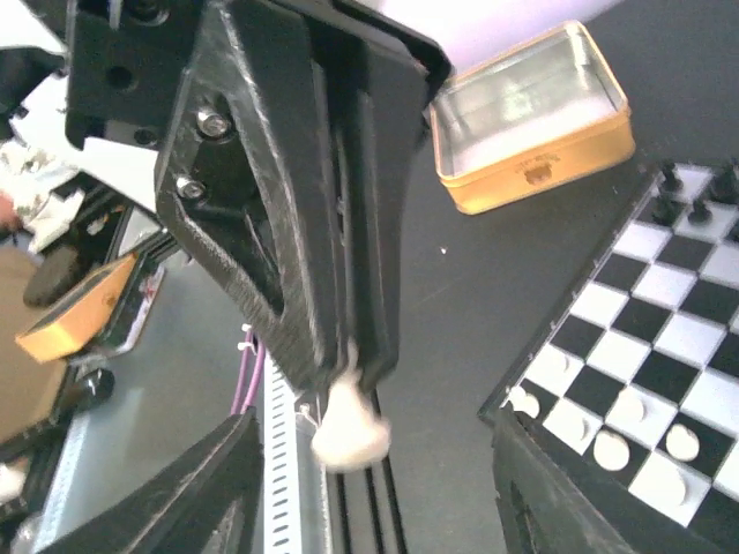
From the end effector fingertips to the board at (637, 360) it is 0.286 m.
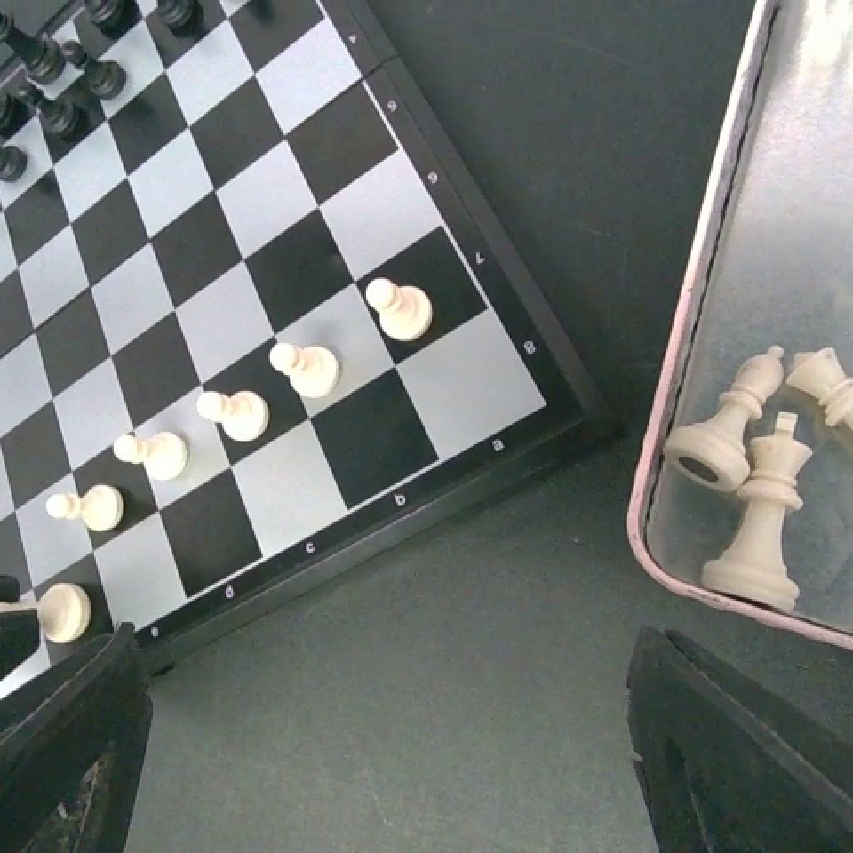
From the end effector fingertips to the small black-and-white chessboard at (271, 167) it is 0.191 m.
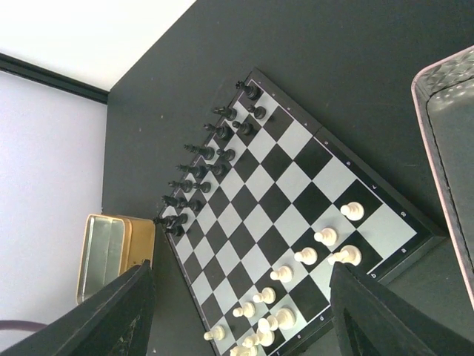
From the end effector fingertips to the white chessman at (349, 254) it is 0.166 m.
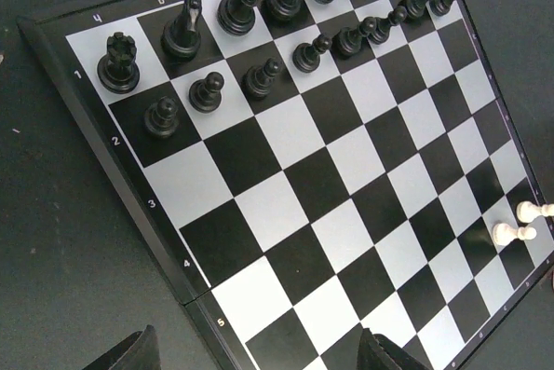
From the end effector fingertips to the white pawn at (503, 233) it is 0.237 m.
